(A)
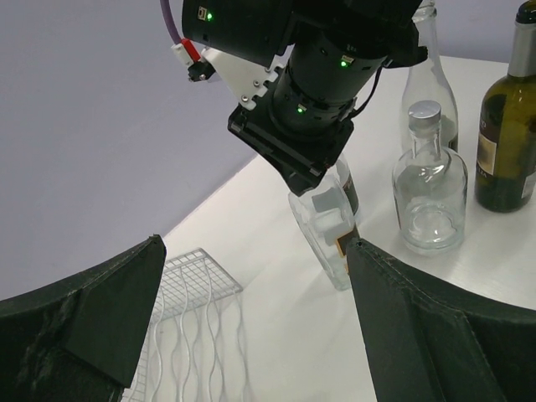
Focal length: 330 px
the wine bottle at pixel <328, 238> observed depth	41.1 cm
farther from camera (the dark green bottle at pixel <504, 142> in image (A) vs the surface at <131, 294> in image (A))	The dark green bottle at pixel <504, 142> in image (A)
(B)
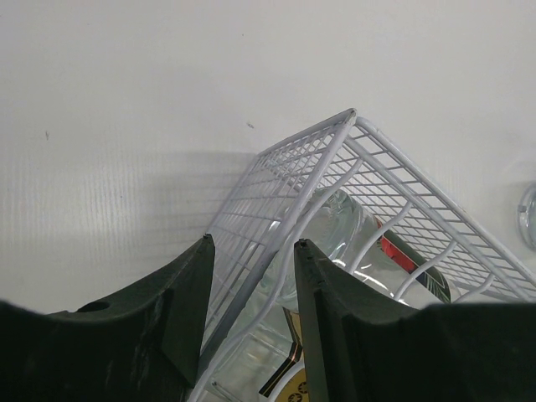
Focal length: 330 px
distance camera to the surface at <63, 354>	4.3 cm
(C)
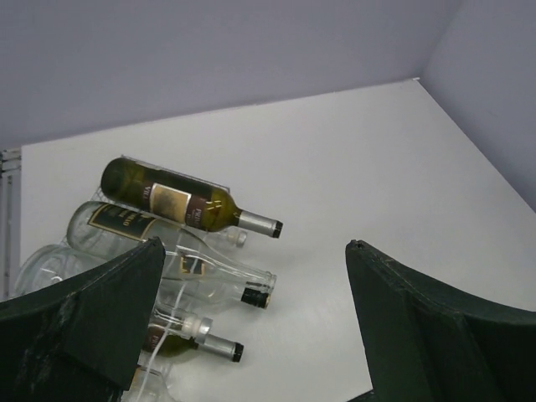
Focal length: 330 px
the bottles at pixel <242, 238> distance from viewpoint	59.9 cm
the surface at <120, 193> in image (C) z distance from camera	51.4 cm
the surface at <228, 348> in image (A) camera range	52.8 cm
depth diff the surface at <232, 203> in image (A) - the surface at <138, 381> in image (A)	19.4 cm
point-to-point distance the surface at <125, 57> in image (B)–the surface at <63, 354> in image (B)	25.7 cm
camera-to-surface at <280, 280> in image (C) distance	63.0 cm
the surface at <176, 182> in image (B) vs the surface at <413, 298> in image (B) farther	The surface at <413, 298> in image (B)
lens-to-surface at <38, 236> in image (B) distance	22.9 cm
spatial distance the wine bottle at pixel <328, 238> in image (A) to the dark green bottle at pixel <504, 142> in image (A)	24.8 cm
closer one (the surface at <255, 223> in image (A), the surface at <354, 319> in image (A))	The surface at <354, 319> in image (A)
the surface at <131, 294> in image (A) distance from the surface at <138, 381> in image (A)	53.9 cm
